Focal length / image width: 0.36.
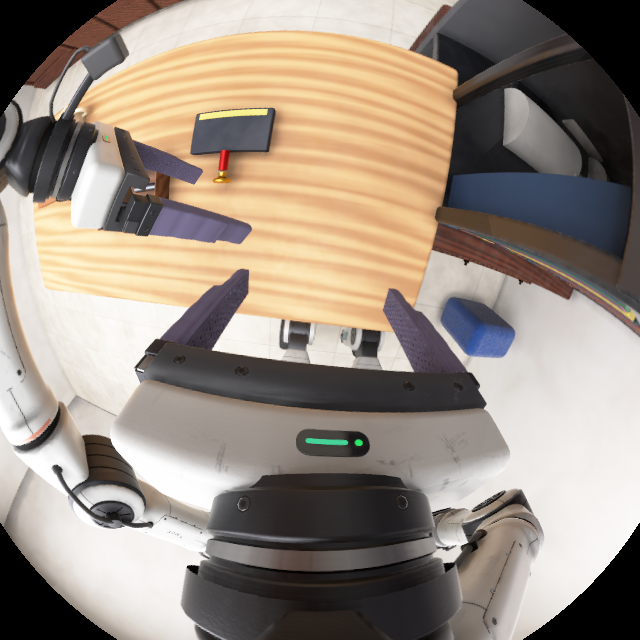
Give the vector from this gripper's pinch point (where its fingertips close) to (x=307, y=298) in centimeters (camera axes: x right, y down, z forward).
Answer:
(-2.2, -1.3, 21.9)

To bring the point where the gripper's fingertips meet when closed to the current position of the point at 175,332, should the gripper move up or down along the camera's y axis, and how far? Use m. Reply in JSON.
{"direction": "down", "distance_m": 0.034}

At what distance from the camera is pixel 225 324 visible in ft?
0.493

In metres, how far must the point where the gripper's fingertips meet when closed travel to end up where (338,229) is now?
0.203

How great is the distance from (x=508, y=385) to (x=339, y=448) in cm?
151.8

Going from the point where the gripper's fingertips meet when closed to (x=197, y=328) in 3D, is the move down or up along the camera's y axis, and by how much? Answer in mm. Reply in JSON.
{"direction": "down", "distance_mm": 32}

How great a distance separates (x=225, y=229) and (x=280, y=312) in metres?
0.256

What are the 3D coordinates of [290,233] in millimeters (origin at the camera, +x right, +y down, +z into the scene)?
(-50, -146, 365)

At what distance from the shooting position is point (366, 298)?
1.397ft

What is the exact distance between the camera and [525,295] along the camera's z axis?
3.104 ft

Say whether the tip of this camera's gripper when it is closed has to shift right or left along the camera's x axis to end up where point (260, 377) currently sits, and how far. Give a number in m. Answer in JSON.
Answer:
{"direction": "left", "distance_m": 0.018}

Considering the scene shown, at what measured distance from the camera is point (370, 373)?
8.0 centimetres

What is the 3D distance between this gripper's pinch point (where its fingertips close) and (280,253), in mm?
208

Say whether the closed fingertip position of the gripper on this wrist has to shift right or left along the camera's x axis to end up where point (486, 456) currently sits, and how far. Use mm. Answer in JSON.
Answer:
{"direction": "right", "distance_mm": 53}

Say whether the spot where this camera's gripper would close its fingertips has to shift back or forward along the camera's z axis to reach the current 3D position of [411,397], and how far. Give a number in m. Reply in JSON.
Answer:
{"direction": "back", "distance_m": 0.136}

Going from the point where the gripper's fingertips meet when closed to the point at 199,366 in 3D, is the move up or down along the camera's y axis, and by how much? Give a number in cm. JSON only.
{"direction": "down", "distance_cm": 4.3}

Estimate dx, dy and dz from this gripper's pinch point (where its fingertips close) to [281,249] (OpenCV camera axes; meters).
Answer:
(-0.065, -0.094, 0.172)

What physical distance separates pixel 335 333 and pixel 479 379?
1.072 m

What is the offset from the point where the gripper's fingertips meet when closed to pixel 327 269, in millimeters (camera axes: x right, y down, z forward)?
(15, -62, 191)

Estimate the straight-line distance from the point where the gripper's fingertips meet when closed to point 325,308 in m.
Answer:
0.229
